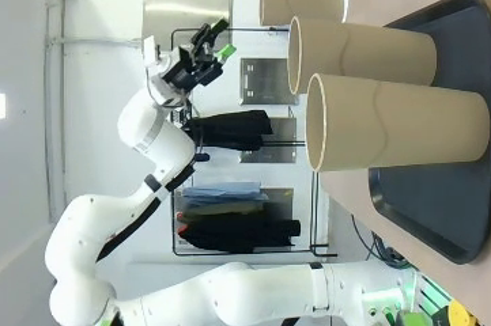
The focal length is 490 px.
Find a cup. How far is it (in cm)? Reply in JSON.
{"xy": [363, 122], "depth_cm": 38.8}
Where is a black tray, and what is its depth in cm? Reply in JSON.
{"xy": [442, 204], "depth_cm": 50.7}
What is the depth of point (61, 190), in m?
4.12
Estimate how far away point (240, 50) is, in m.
4.17
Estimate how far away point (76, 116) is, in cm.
416.9
